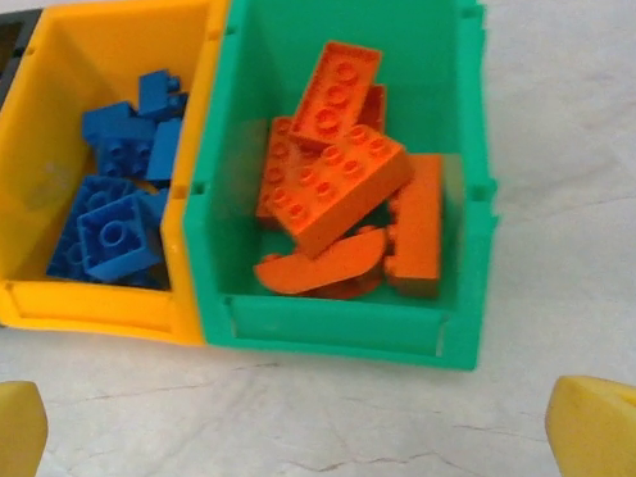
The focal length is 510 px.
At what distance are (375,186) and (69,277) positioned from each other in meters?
0.173

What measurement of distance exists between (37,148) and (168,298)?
0.123 metres

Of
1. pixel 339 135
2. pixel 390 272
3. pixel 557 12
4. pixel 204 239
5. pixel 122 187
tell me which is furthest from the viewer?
pixel 557 12

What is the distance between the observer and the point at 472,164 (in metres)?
0.194

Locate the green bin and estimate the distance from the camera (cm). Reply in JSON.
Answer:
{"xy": [344, 335], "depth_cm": 21.8}

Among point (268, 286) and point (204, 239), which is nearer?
point (204, 239)

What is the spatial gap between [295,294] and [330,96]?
0.347 feet

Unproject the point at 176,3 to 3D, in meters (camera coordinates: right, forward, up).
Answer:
(-0.076, 0.261, 0.127)

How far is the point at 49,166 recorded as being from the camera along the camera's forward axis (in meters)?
0.278

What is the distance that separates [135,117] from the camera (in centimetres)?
30.0

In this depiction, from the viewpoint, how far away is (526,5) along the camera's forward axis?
31.2cm

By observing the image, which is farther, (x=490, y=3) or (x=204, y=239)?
(x=490, y=3)

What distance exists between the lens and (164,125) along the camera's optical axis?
28.7cm

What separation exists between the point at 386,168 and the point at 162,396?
165 mm

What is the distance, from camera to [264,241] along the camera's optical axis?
10.89 inches

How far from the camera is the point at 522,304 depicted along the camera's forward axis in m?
0.248

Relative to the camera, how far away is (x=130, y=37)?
11.13 inches

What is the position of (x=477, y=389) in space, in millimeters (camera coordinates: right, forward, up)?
(73, 238, -69)

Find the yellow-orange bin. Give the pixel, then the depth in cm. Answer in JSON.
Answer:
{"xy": [76, 305], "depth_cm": 24.6}
